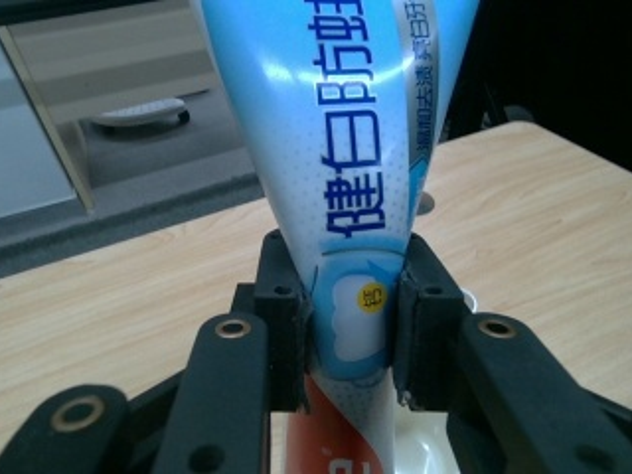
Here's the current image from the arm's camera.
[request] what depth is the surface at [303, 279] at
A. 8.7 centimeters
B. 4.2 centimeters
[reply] A
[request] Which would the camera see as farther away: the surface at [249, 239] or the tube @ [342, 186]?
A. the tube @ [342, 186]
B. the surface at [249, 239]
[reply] B
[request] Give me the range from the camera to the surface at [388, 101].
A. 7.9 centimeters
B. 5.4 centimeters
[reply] A
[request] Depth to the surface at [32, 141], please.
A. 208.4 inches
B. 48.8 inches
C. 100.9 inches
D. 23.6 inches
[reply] B
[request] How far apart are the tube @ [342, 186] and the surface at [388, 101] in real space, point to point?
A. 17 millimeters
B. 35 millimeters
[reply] A
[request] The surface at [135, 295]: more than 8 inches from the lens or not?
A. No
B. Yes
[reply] B
